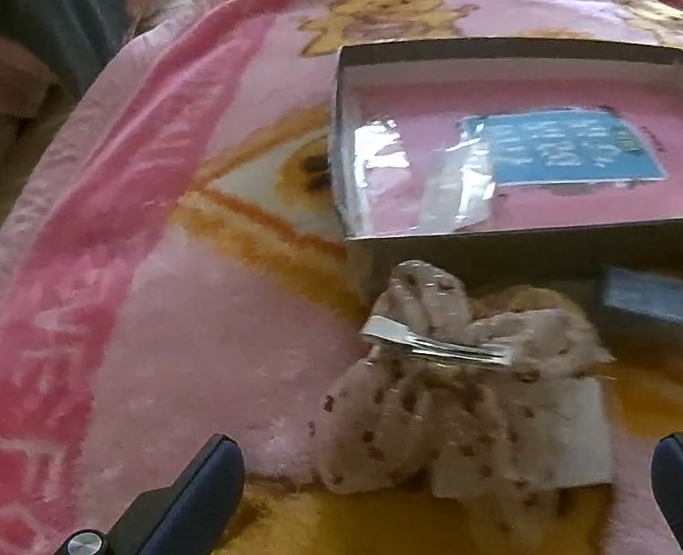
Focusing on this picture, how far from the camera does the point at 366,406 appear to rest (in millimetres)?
153

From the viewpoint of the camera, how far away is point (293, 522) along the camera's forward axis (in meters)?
0.160

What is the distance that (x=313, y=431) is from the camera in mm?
169

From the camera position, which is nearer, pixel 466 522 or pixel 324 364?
pixel 466 522

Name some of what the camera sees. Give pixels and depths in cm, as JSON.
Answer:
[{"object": "spotted fabric bow clip", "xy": [445, 387], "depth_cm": 14.7}, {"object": "blanket", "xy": [118, 239], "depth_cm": 30.0}, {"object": "blue card", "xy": [560, 150], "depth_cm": 28.9}, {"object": "shallow dark box", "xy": [595, 238], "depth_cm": 19.4}]

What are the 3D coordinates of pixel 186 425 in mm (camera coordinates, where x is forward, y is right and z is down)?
(198, -67, 60)

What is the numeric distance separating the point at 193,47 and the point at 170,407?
432 mm

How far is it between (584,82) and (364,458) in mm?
358

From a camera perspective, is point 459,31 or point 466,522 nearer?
point 466,522

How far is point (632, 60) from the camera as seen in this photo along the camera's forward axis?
0.350 m

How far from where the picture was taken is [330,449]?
15.7cm

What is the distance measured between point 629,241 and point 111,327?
257mm

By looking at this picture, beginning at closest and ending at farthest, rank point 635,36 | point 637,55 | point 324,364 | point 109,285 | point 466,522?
point 466,522, point 324,364, point 109,285, point 637,55, point 635,36

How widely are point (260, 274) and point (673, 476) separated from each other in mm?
208

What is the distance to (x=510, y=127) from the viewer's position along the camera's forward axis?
12.34 inches

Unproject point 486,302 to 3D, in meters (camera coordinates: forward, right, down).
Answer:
(0.200, 0.059, 0.010)

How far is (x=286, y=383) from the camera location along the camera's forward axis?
205 mm

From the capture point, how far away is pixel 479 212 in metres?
0.228
